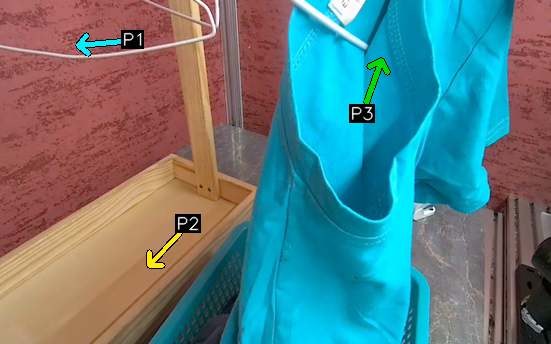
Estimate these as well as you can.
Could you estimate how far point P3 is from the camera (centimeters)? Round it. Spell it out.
twenty-two centimetres
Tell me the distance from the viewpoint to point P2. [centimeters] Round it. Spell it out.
fifty-three centimetres
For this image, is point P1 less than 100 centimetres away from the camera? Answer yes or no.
yes
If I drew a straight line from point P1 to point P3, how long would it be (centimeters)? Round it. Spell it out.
fifty-four centimetres
